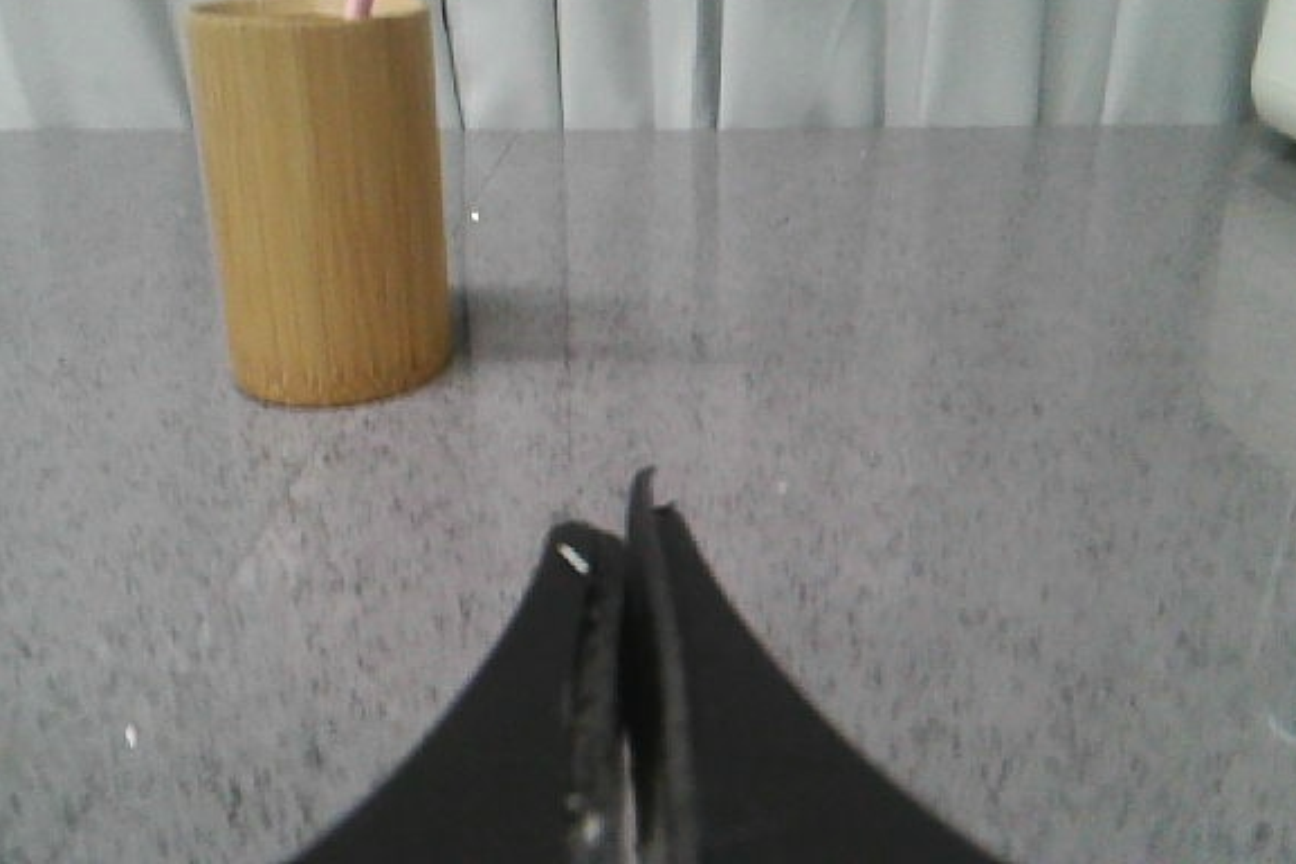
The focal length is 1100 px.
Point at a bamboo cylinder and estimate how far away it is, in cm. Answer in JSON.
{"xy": [315, 102], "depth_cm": 34.5}
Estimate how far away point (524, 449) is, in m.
0.354
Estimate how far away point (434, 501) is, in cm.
32.7
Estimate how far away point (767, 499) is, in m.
0.324
